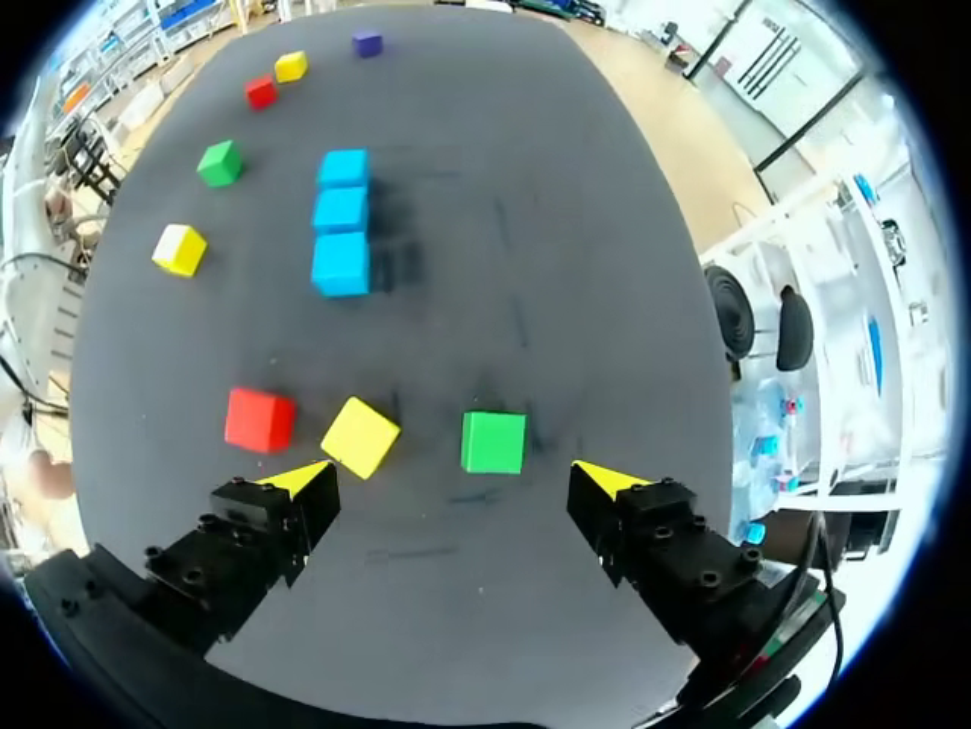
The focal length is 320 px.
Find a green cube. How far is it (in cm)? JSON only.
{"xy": [493, 441], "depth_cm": 16.2}
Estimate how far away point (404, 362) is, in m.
0.194
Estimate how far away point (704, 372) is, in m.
0.227
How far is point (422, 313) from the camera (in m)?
0.202
